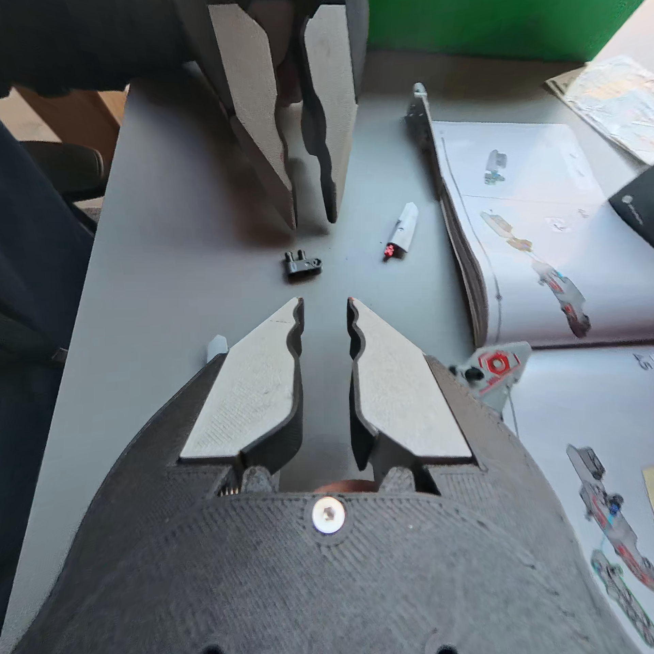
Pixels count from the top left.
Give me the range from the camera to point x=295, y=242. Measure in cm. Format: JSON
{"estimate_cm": 18.5}
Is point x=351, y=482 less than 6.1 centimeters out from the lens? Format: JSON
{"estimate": false}
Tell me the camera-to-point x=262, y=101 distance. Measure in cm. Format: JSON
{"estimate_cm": 14.0}
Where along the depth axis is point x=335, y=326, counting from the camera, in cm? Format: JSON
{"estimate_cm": 16.6}
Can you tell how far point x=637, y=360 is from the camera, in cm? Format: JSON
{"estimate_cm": 15.9}
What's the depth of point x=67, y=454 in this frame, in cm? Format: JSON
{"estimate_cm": 13.7}
